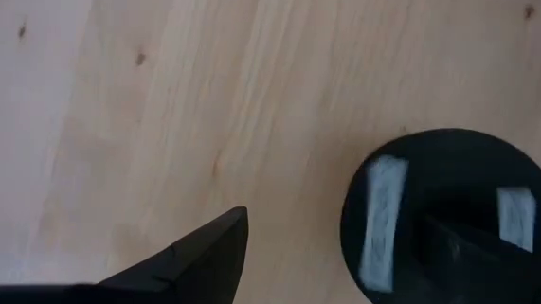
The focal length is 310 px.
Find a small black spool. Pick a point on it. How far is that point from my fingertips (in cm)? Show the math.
Where the fingertips would meet: pixel (333, 221), depth: about 11.0 cm
Small black spool: pixel (464, 164), depth: about 10.2 cm
Forward = object depth - fingertip depth = 10.2 - 11.0 = -0.8 cm
Right of the fingertips: about 4.3 cm
Down from the fingertips: about -2.0 cm
Total distance = sqrt(forward^2 + right^2 + down^2) = sqrt((-0.8)^2 + 4.3^2 + (-2.0)^2) = 4.8 cm
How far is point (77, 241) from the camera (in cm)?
15.5
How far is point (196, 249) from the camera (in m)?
0.07
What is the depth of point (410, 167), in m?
0.10
